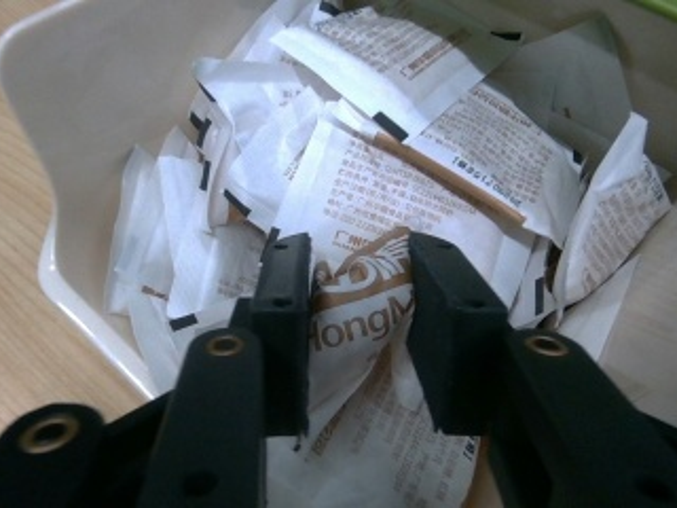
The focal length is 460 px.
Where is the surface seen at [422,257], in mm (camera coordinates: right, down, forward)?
(16, 1, 90)

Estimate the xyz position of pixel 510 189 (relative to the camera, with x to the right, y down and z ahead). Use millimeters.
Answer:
(44, -17, 122)

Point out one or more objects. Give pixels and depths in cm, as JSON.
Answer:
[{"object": "shallow white rectangular tray", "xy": [92, 96], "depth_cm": 10.9}]

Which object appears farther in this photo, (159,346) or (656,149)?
(656,149)

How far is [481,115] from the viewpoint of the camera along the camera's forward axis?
0.131m

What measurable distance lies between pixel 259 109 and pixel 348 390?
0.079 metres

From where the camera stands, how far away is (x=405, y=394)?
0.310 ft

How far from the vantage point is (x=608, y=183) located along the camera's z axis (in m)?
0.106

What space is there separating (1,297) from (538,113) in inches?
8.12

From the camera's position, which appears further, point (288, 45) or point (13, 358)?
point (13, 358)

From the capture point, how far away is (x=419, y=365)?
0.089m

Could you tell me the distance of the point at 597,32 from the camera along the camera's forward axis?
13.4 cm

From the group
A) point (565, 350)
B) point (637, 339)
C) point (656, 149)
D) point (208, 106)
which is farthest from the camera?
point (656, 149)

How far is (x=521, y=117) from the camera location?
137 millimetres

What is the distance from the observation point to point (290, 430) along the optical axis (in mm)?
79

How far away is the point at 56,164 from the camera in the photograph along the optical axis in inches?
4.42

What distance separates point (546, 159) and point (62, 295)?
0.463 ft

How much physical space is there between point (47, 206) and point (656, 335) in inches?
8.66
